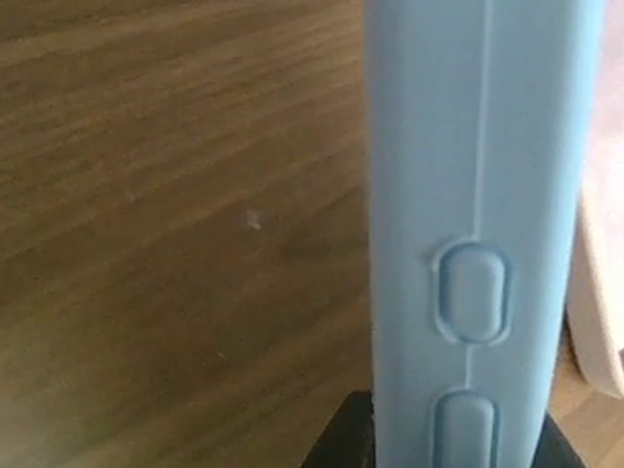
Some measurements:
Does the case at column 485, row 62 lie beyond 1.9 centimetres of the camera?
Yes.
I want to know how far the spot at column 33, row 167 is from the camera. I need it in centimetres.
11.3 centimetres.
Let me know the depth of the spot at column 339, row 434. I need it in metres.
0.080 metres.
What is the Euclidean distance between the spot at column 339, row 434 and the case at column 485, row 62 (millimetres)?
45 millimetres.
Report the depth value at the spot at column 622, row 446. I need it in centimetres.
20.1 centimetres.
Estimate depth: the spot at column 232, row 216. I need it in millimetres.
130 millimetres.
